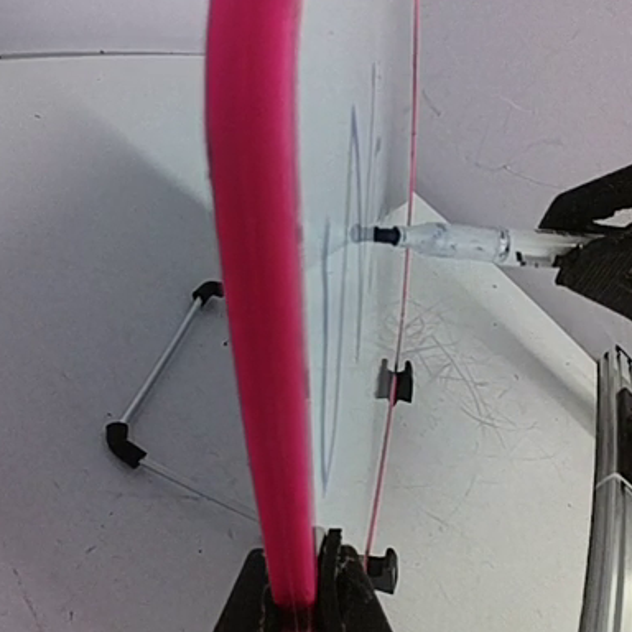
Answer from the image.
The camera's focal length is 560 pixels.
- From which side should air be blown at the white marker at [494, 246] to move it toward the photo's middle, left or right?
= right
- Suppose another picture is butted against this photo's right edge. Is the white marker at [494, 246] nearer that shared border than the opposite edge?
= yes
